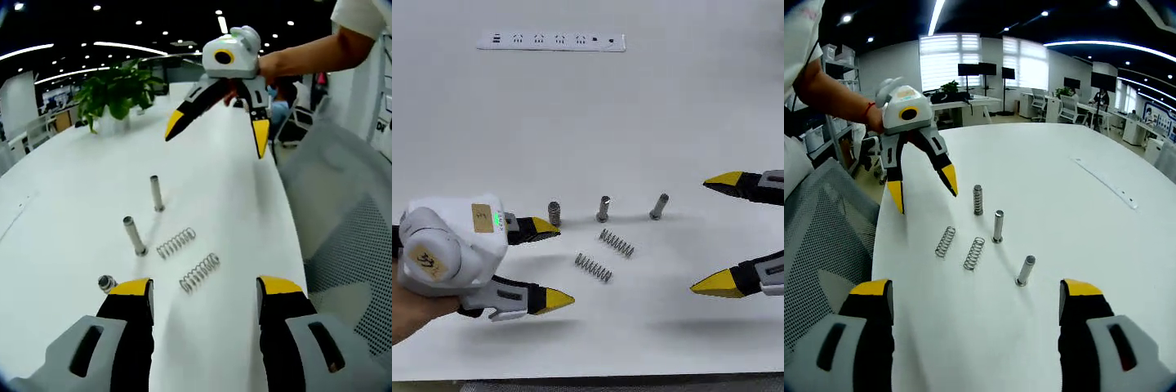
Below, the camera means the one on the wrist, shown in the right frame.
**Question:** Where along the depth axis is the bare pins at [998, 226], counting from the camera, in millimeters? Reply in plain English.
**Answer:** The range from the camera to the bare pins at [998, 226] is 249 mm.

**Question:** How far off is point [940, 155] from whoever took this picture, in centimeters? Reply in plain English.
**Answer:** Along the camera's viewing axis, point [940, 155] is 26.5 cm out.

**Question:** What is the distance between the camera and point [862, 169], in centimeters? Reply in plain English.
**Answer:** Point [862, 169] sits 228.0 cm from the camera.

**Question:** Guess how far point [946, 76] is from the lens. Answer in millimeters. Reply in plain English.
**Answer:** From the lens, point [946, 76] is about 3604 mm away.

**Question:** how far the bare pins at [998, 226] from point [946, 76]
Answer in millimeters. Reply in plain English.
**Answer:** Measured point to point, the bare pins at [998, 226] and point [946, 76] are 4679 mm apart.

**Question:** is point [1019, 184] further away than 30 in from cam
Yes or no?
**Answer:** no

